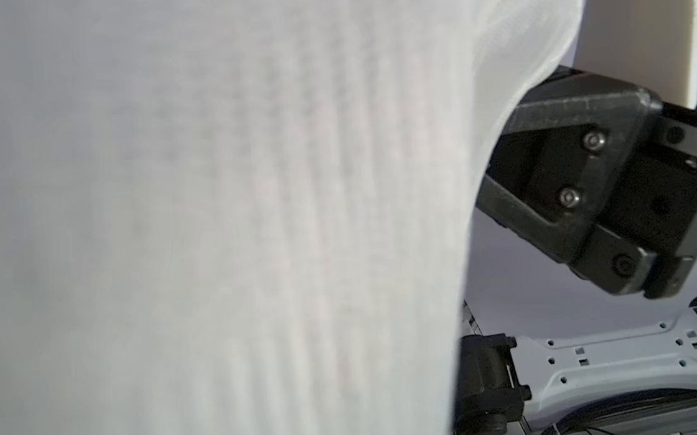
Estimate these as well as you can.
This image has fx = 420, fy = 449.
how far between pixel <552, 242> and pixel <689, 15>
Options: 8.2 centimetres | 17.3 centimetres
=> 8.2 centimetres
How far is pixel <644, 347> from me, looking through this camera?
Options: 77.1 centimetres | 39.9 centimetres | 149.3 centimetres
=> 39.9 centimetres
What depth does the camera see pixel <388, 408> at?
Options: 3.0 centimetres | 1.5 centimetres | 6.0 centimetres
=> 6.0 centimetres
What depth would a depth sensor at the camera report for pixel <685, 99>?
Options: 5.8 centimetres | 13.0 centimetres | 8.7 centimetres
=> 13.0 centimetres
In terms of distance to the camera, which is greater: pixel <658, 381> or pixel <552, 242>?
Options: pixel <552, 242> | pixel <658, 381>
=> pixel <658, 381>
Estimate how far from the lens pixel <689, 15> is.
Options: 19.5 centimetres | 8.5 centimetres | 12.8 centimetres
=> 12.8 centimetres
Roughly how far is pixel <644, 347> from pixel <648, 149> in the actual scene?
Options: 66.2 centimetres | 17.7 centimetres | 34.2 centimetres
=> 34.2 centimetres
